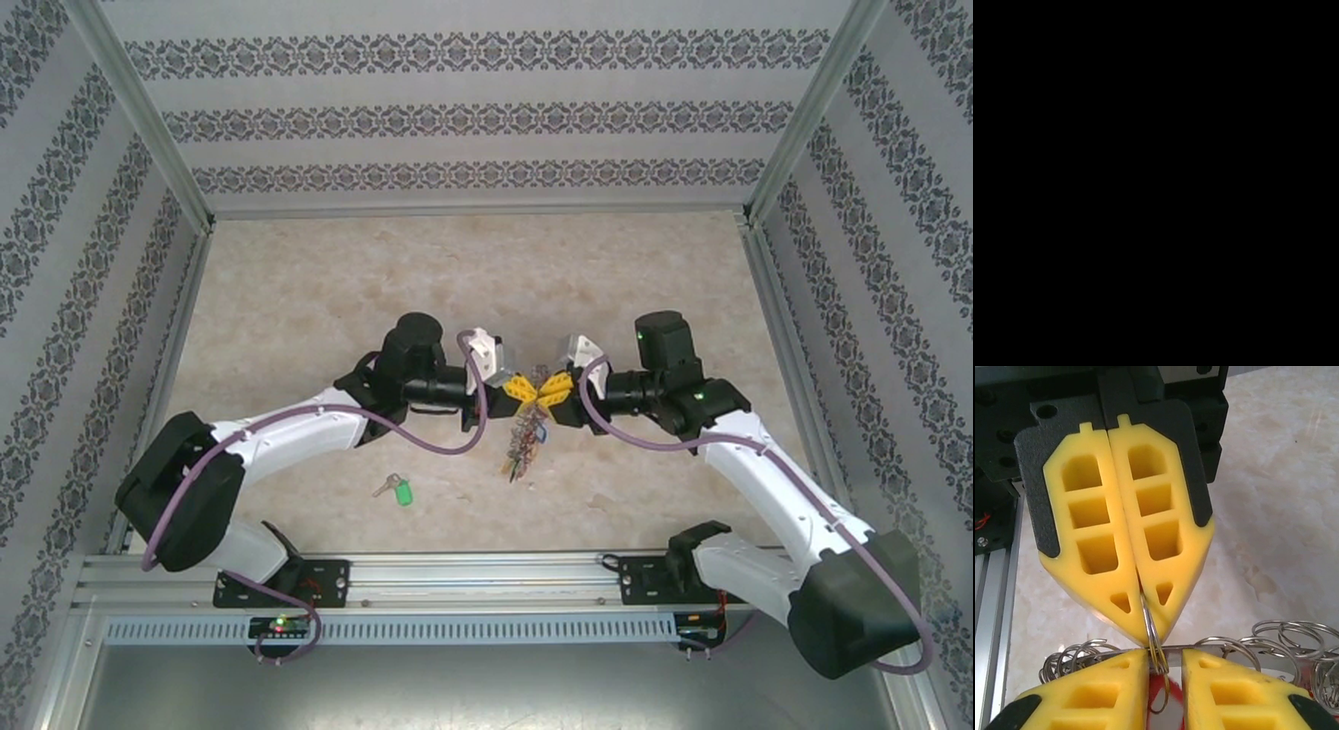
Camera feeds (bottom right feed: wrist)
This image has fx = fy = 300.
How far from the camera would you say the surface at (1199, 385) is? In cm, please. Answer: Around 11.7cm.
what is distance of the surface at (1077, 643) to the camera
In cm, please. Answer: Around 30.7cm.
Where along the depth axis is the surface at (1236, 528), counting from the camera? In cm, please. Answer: Around 37.4cm.
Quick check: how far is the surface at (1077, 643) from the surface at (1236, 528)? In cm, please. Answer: Around 22.9cm.
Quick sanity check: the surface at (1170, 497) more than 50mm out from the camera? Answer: Yes.
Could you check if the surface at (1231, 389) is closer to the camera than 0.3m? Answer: No.
